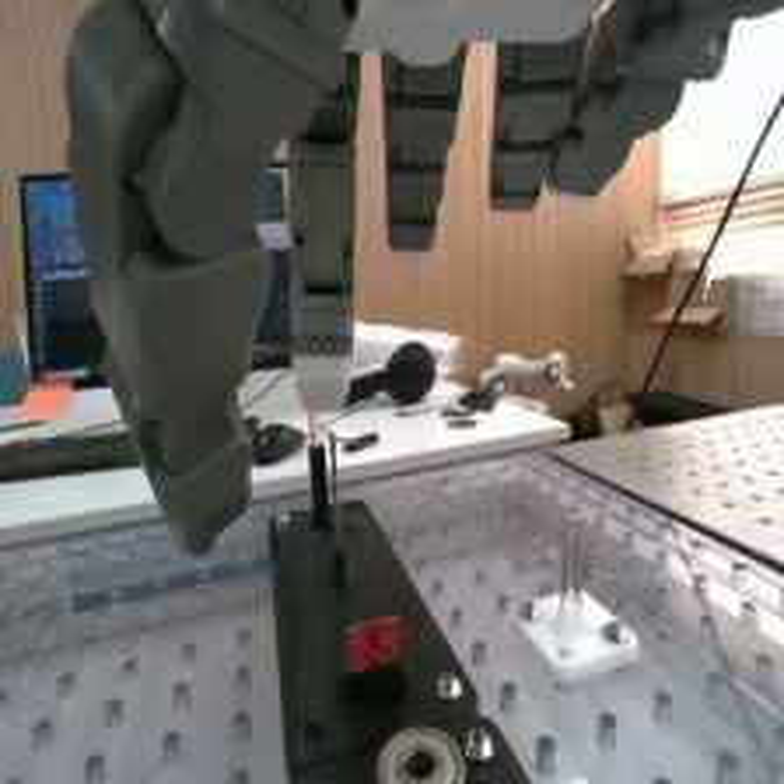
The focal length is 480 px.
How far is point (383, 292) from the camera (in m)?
2.535
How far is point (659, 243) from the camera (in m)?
3.121
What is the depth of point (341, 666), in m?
0.190
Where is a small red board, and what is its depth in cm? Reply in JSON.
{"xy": [369, 645], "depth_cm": 17.4}
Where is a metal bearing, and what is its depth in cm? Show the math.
Position in the image: (414, 754)
Edge pixels: (379, 756), (460, 756)
Span in the image = 460 - 379 = 81 px
True span ~ 2.2 cm
Distance = focal length * true span / span in the image = 480 * 2.2 / 81 = 13.0 cm
